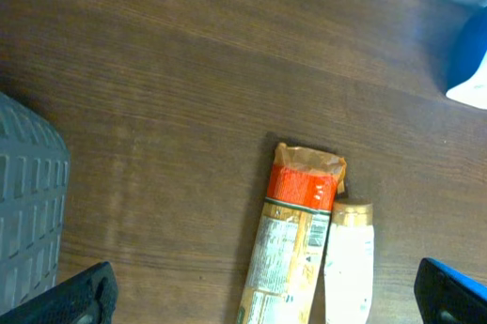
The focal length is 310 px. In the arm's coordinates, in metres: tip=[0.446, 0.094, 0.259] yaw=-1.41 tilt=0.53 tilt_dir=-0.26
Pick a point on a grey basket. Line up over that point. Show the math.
Grey basket: at (17, 153)
Where the gripper would land: (213, 202)
Error right in the picture ~ -0.131 m
Error up in the picture ~ 0.044 m
Picture right, in the arm's axes = (cos(yaw), sin(yaw)) = (cos(-1.41), sin(-1.41)) = (0.160, -0.987)
Picture up, in the arm's axes = (-sin(yaw), cos(yaw)) = (0.987, 0.160)
Move = error right * picture right + error up * picture up = -0.131 * (0.160, -0.987) + 0.044 * (0.987, 0.160) = (0.022, 0.136) m
Target = tip + move = (0.446, 0.094) + (0.022, 0.136) = (0.468, 0.230) m
Distance to move = sqrt(0.022**2 + 0.136**2) = 0.138 m
Lined up already (within 0.02 m)? 0.138 >= 0.02, so no
